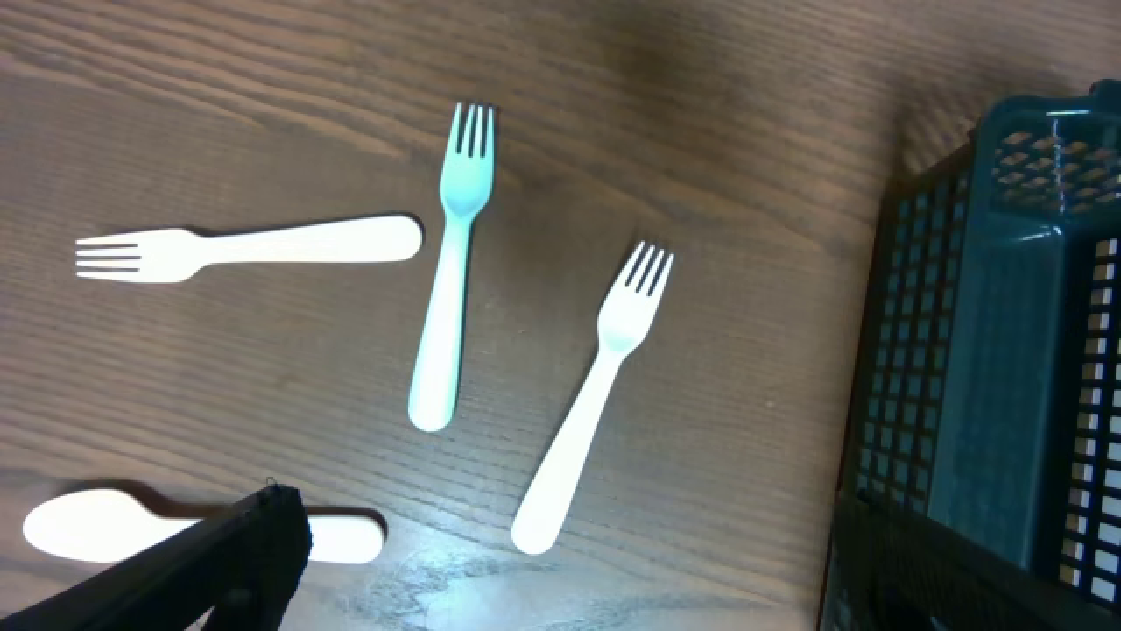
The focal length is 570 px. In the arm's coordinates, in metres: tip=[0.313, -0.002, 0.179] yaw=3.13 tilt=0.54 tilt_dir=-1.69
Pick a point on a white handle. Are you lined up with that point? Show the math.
White handle: at (547, 502)
Going straight down, the gripper lands at: (538, 415)
Offset right in the picture ≈ 0.004 m
Offset up in the picture ≈ -0.042 m
Picture right, in the arm's axes = (cos(yaw), sin(yaw)) = (cos(3.13), sin(3.13)) = (-1.000, 0.012)
Picture up, in the arm's axes = (-sin(yaw), cos(yaw)) = (-0.012, -1.000)
Move = offset right · picture right + offset up · picture up = 0.004 · (-1.000, 0.012) + (-0.042) · (-0.012, -1.000) = (-0.003, 0.042) m
Goal = tip + move = (0.313, -0.002) + (-0.003, 0.042) = (0.310, 0.040) m
Length of the move = √((-0.003)² + 0.042²) = 0.042 m
Lined up (within 0.02 m)? 0.042 ≥ 0.02, so no
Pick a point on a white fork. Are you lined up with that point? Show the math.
White fork: at (153, 255)
Going straight down, the gripper lands at: (538, 415)
Offset right in the picture ≈ -0.191 m
Offset up in the picture ≈ 0.078 m
Picture right, in the arm's axes = (cos(yaw), sin(yaw)) = (cos(3.13), sin(3.13)) = (-1.000, 0.012)
Picture up, in the arm's axes = (-sin(yaw), cos(yaw)) = (-0.012, -1.000)
Move = offset right · picture right + offset up · picture up = -0.191 · (-1.000, 0.012) + 0.078 · (-0.012, -1.000) = (0.190, -0.080) m
Goal = tip + move = (0.313, -0.002) + (0.190, -0.080) = (0.503, -0.082) m
Length of the move = √(0.190² + (-0.080)²) = 0.206 m
Lined up (within 0.02 m)? 0.206 ≥ 0.02, so no
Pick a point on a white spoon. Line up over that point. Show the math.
White spoon: at (95, 526)
Going straight down, the gripper lands at: (538, 415)
Offset right in the picture ≈ -0.209 m
Offset up in the picture ≈ -0.052 m
Picture right, in the arm's axes = (cos(yaw), sin(yaw)) = (cos(3.13), sin(3.13)) = (-1.000, 0.012)
Picture up, in the arm's axes = (-sin(yaw), cos(yaw)) = (-0.012, -1.000)
Move = offset right · picture right + offset up · picture up = -0.209 · (-1.000, 0.012) + (-0.052) · (-0.012, -1.000) = (0.210, 0.049) m
Goal = tip + move = (0.313, -0.002) + (0.210, 0.049) = (0.523, 0.047) m
Length of the move = √(0.210² + 0.049²) = 0.216 m
Lined up already (within 0.02 m)? 0.216 ≥ 0.02, so no
